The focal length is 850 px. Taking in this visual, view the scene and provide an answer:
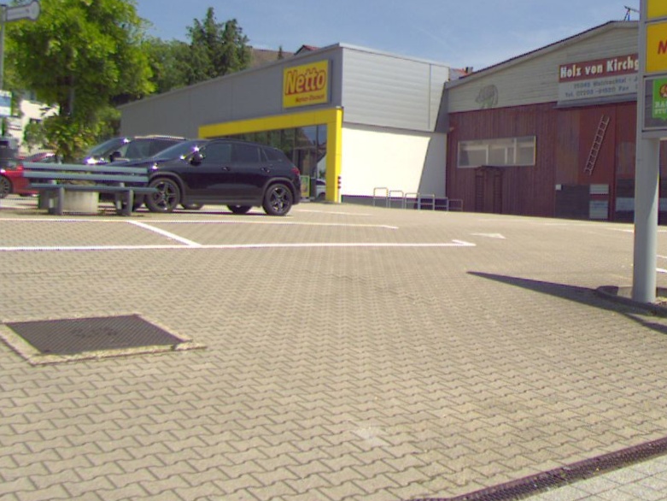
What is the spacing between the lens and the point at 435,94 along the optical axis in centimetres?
4078

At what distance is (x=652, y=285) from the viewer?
992cm

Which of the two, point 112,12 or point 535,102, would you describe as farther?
point 535,102

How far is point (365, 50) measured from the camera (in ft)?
126

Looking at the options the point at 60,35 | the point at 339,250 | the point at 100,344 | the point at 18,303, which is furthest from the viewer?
the point at 60,35

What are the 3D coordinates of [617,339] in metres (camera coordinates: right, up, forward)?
(2.56, -0.78, 7.47)

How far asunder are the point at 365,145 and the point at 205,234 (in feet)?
88.4

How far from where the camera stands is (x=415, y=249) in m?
12.5

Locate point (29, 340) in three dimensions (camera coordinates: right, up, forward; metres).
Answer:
(-2.08, -0.59, 6.18)

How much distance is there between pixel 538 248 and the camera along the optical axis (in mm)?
13976

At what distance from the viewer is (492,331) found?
24.8 feet

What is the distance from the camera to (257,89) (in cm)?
4378

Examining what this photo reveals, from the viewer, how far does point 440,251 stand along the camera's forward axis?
40.9 ft

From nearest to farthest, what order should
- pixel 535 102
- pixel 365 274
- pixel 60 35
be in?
pixel 365 274 < pixel 60 35 < pixel 535 102

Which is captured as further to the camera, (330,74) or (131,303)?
(330,74)

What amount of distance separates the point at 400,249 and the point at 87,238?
426 cm

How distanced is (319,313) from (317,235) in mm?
5271

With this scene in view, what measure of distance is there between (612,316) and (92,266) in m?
5.44

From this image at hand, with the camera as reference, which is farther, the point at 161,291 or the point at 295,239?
the point at 295,239

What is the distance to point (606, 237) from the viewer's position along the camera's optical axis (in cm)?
1656

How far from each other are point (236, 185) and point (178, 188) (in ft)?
4.39

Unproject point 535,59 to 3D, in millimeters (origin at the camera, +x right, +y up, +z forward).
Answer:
(8956, 8105, 36424)

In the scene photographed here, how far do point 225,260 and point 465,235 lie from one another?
19.6 ft
